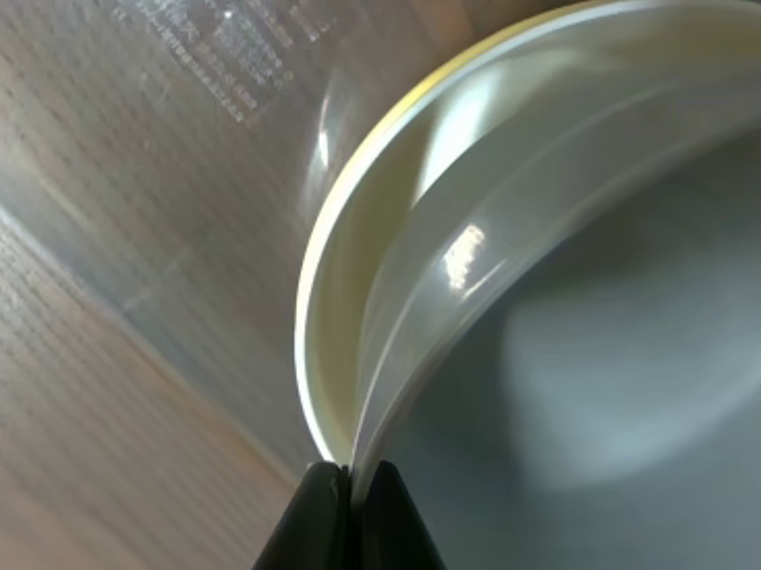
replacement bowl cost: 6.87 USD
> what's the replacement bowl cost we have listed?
The replacement bowl is listed at 6.87 USD.
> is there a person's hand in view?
No, there's no hand in view.
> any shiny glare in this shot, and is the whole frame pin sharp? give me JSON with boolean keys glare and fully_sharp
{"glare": true, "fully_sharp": false}
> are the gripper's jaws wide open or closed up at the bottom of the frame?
They're closed up, pinching a thin rim between the tips.
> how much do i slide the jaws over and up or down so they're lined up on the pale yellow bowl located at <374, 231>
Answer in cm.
right: 0.6 cm, up: 1.0 cm
